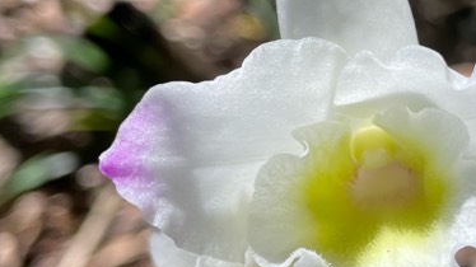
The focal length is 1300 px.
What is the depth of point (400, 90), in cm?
16.2
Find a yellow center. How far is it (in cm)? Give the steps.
Location: (369, 195)
Opposite edges: (309, 219), (434, 168)
Size in the image = √((434 - 309)² + (219 - 168)²) = 135 px
Real size ≈ 1.8 cm
Distance = focal length · real size / size in the image = 1300 · 1.8 / 135 = 17.3 cm
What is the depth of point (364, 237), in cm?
17.0
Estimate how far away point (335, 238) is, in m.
0.169
